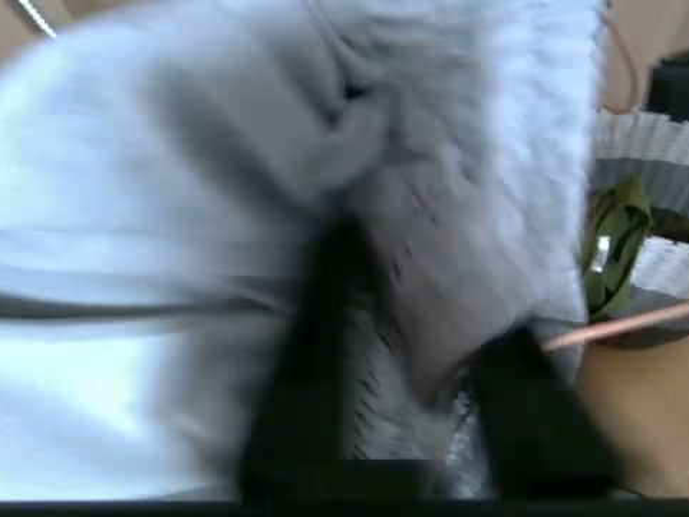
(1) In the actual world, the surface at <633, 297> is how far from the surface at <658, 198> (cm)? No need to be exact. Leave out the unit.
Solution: 27
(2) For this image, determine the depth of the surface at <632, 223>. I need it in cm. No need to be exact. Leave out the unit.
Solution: 69
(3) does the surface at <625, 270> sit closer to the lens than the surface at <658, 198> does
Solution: Yes
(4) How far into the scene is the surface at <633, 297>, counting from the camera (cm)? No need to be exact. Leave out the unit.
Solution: 77
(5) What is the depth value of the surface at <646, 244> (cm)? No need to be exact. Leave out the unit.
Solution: 69
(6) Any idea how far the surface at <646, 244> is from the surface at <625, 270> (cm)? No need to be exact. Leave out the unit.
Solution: 5
